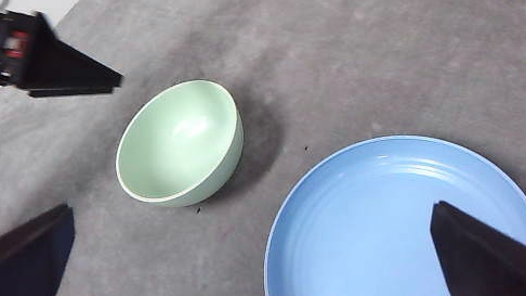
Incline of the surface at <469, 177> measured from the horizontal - 35 degrees
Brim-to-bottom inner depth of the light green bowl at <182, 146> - 49 mm
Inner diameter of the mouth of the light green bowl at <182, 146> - 132 mm
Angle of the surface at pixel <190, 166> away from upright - 88 degrees
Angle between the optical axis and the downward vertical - 39 degrees
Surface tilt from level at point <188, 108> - 49 degrees
